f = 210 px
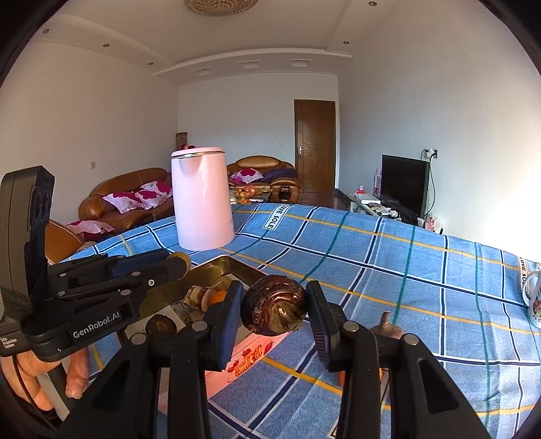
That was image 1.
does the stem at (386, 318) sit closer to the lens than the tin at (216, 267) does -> Yes.
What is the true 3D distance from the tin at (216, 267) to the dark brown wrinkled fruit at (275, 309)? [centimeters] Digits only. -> 23.2
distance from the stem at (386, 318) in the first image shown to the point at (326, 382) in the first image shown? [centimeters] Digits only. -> 8.6
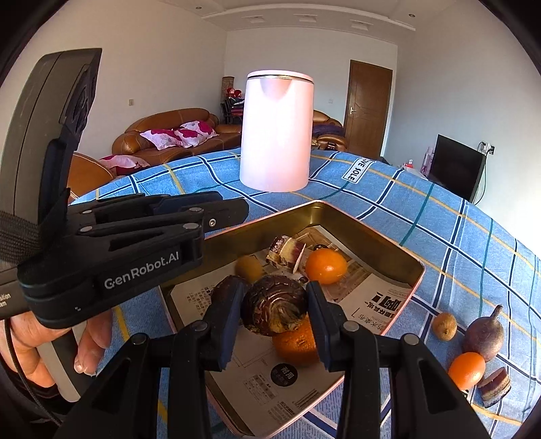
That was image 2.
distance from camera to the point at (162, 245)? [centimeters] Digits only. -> 6.5
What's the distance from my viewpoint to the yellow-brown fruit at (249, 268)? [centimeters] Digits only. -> 19.8
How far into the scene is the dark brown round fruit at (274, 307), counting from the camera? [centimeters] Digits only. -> 10.2
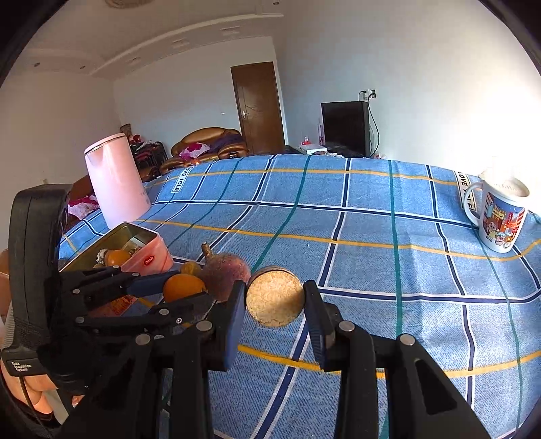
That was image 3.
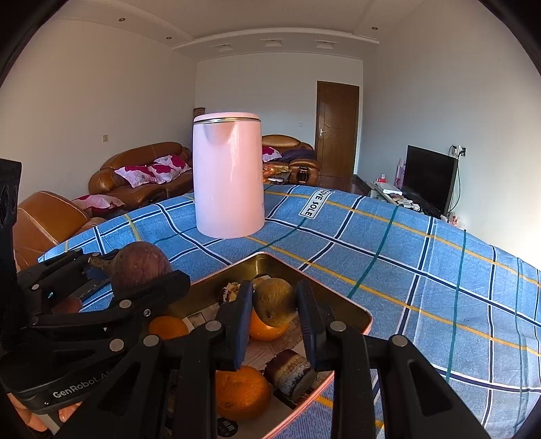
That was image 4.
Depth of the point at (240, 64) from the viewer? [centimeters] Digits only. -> 321.6
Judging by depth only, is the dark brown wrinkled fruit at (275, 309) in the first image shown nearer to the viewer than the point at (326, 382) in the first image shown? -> Yes.
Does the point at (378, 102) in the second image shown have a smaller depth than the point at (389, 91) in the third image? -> No.
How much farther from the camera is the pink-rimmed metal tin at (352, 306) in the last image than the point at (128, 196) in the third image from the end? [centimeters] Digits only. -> 4.2
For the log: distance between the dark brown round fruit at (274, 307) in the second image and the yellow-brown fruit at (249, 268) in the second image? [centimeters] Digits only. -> 9.9
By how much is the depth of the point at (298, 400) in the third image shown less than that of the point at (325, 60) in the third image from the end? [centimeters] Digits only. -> 279.5
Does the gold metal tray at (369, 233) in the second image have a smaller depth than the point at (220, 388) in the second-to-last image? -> No.
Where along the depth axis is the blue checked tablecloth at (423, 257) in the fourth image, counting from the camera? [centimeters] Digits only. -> 27.5
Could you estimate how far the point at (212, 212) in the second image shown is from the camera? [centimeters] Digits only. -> 11.8
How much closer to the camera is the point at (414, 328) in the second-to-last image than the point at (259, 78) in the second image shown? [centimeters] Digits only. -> 13.4
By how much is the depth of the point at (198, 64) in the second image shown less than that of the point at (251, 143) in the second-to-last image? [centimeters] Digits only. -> 150.1
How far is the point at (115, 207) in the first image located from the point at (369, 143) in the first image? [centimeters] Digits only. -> 338.4
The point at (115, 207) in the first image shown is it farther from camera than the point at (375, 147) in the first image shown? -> No.
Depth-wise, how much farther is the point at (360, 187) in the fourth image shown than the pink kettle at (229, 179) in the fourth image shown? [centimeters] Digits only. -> 331.3
